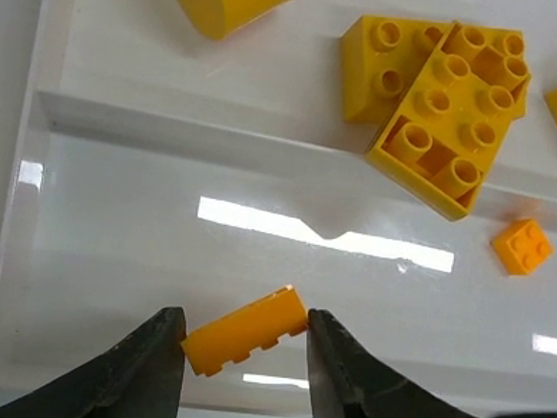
Q1. How wide is the small orange brick at pixel (521, 248), for grasping purposes (centimetres)? Answer in JSON.
A1. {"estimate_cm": 1.9}

